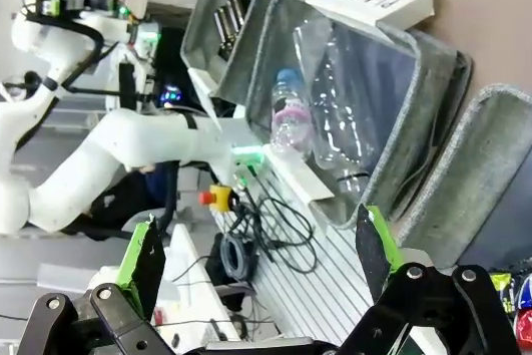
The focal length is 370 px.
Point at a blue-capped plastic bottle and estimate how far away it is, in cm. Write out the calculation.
Pixel: (291, 114)
Edges: (273, 113), (309, 113)
Size in the image = 309 - 273 = 36 px
Actual size ≈ 4.9 cm
Distance = focal length × actual size / size in the image = 370 × 4.9 / 36 = 50.4 cm
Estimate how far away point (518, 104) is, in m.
0.26
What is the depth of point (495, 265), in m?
0.29
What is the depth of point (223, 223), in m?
1.08
